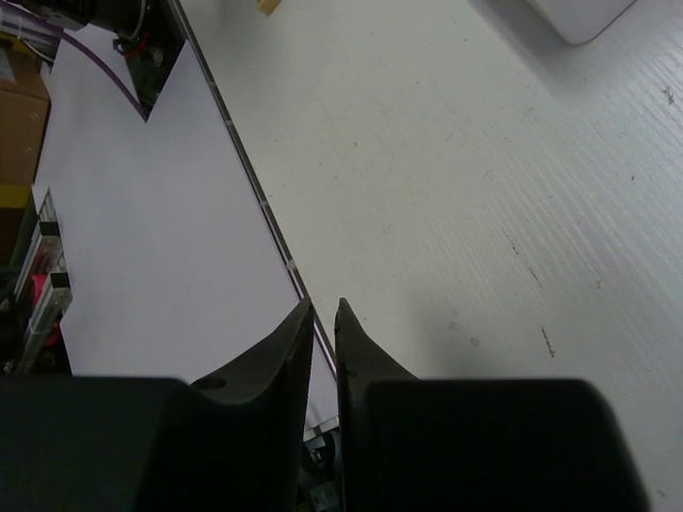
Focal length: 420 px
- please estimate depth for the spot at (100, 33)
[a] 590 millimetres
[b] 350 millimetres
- a
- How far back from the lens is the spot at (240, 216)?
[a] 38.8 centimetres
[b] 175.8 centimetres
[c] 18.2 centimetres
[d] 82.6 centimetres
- a
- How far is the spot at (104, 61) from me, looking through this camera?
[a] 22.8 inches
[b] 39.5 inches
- a
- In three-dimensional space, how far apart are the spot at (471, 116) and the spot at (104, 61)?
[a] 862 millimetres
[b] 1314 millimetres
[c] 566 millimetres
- c
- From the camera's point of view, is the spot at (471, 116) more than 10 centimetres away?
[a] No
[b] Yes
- b
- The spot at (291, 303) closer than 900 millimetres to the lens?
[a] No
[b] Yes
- b
